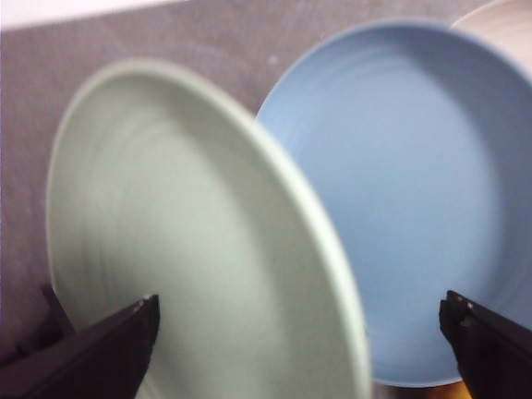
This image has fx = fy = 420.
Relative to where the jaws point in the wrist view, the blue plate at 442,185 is 9 millimeters up.
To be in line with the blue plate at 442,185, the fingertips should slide 78 millimeters to the right.
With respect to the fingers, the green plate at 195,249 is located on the left.
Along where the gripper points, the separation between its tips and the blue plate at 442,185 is 111 millimeters.
